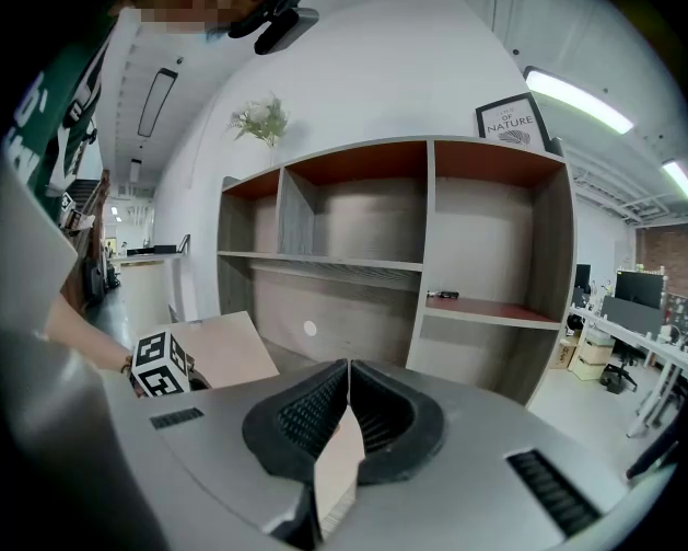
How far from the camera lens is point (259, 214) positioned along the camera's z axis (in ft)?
1.903

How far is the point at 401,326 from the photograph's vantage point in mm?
375

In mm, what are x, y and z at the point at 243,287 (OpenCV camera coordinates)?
(-394, 47, 592)

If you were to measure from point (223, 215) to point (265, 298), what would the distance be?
1.120ft

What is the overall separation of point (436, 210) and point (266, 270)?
21.88 inches

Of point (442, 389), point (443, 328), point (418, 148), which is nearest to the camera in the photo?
point (442, 389)

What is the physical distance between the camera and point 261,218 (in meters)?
0.576

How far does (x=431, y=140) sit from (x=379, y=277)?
297 mm

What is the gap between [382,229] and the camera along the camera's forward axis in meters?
0.396

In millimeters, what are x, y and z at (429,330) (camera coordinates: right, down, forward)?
(206, 132, 362)

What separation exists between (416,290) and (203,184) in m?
1.520

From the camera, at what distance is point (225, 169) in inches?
31.32

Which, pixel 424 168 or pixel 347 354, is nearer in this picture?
pixel 424 168

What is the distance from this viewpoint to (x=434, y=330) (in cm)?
35.7

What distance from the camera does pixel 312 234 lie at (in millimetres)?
478

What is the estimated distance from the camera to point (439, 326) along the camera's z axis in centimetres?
35.2

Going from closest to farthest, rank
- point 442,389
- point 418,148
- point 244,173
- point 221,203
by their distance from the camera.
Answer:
1. point 442,389
2. point 418,148
3. point 221,203
4. point 244,173

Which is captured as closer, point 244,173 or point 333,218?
point 333,218

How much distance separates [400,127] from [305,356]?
766 millimetres

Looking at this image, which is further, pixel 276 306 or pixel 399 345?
pixel 276 306

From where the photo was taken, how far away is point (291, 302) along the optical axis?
53.0cm

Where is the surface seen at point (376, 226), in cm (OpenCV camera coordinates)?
(8.2, -12.4, 40.1)

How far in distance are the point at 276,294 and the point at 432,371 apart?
1.782 ft
